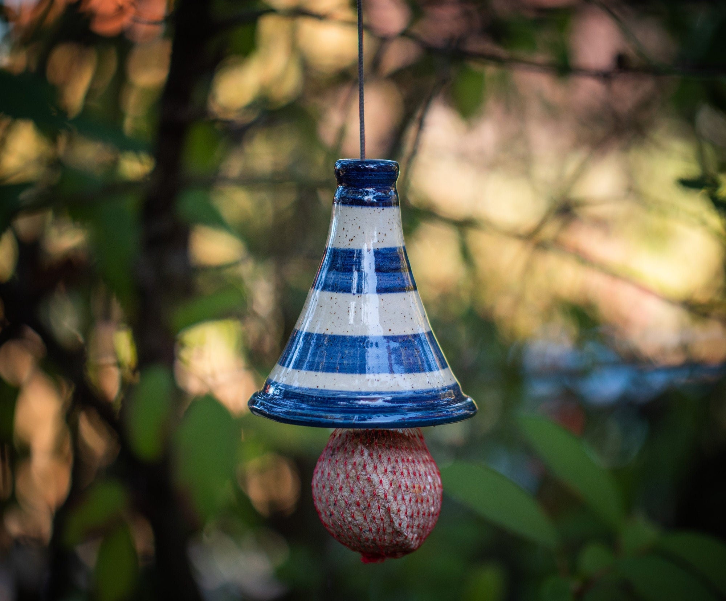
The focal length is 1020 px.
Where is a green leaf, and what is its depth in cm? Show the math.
Position in the image: (205, 453)
Opposite edges: (202, 517), (208, 396)
Size in the image = sqrt((208 - 202)**2 + (517 - 396)**2) = 121 px
Actual size ~ 7.2 cm
Distance = focal length * actual size / size in the image = 1020 * 7.2 / 121 = 60.7 cm
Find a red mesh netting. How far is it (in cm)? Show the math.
Position in the image: (377, 491)
Opposite edges: (348, 430), (406, 552)
Size in the image = sqrt((406 - 348)**2 + (552 - 430)**2) = 135 px
Actual size ~ 6.5 cm
Distance = focal length * actual size / size in the image = 1020 * 6.5 / 135 = 49.1 cm
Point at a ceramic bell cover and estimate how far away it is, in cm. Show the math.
Position in the image: (364, 324)
Opposite edges: (360, 427), (366, 161)
Size in the image = sqrt((366 - 360)**2 + (427 - 161)**2) = 266 px
Actual size ~ 12.6 cm
Distance = focal length * actual size / size in the image = 1020 * 12.6 / 266 = 48.3 cm
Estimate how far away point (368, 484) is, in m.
0.479
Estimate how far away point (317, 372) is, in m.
0.475
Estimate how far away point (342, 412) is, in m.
0.457
